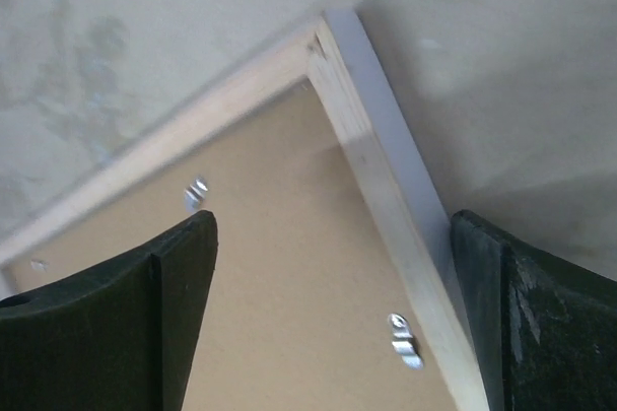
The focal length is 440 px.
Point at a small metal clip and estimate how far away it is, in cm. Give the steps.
Location: (405, 345)
Edge pixels: (392, 313), (414, 369)
Size in pixels = √((414 − 392)² + (369 − 313)²) = 60 px
Real size ≈ 2.4 cm
Depth = focal length × real size ÷ size in pixels = 440 × 2.4 ÷ 60 = 17.6 cm
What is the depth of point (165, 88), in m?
0.218
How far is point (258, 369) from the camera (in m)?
0.235
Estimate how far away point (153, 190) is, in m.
0.240
